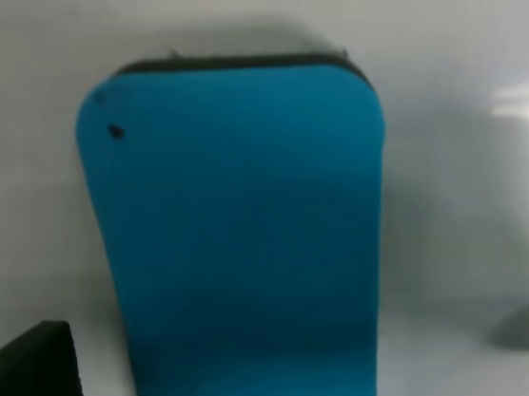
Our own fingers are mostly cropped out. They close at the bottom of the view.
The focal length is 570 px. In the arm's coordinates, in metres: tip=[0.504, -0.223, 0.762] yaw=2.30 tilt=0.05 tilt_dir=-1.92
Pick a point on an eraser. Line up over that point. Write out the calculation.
Eraser: pixel (237, 267)
Where the gripper would land: (324, 377)
Error right in the picture ~ -0.017 m
Error up in the picture ~ 0.026 m
Picture right, in the arm's axes = (cos(yaw), sin(yaw)) = (cos(2.30), sin(2.30)) = (-0.666, 0.746)
Picture up, in the arm's axes = (-sin(yaw), cos(yaw)) = (-0.746, -0.666)
Move = error right * picture right + error up * picture up = -0.017 * (-0.666, 0.746) + 0.026 * (-0.746, -0.666) = (-0.008, -0.030) m
Target = tip + move = (0.504, -0.223) + (-0.008, -0.030) = (0.496, -0.253) m
Length of the move = sqrt((-0.008)**2 + (-0.030)**2) = 0.031 m
Already lined up (within 0.02 m)? 0.031 >= 0.02, so no
